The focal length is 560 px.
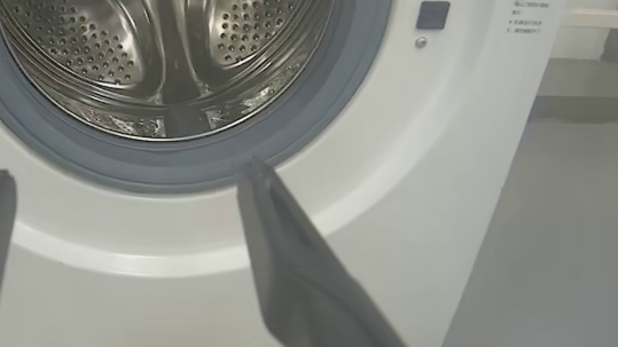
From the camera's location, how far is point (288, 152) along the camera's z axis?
0.488 meters

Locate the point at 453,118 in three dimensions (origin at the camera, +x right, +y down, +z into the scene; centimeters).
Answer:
(10.6, -4.4, 48.9)

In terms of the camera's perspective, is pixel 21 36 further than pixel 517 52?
No

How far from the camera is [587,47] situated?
1580mm

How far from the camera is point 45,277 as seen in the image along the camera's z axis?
469 mm

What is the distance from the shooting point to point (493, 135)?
0.511m

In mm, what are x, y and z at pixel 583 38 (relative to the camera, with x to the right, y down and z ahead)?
(629, -325, 1541)

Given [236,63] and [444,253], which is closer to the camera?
[236,63]

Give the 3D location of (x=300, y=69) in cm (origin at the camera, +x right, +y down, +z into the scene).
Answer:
(-0.6, -8.1, 46.6)

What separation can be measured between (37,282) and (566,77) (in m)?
1.348

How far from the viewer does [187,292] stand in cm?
52.2

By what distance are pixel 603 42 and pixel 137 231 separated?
141.7 cm

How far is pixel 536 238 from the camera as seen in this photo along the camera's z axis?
3.428ft

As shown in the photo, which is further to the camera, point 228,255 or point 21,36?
point 228,255

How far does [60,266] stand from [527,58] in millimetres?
401

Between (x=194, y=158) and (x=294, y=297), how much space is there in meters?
0.389

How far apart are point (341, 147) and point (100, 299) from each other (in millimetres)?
245

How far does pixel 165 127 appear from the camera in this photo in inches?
18.62

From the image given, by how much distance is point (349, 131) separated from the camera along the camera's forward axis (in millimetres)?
492

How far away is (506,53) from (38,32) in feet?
1.152

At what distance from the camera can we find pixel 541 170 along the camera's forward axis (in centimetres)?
125.3
